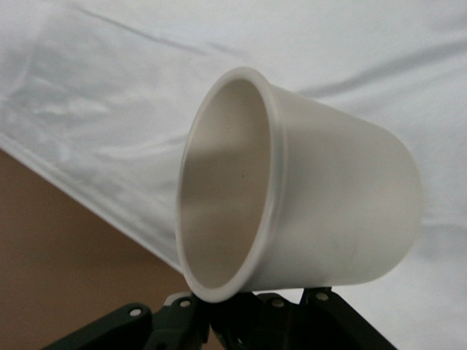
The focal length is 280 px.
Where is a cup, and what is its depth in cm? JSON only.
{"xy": [299, 196], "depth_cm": 8.5}
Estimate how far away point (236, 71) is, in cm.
11.2
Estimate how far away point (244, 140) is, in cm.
14.3
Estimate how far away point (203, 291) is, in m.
0.11
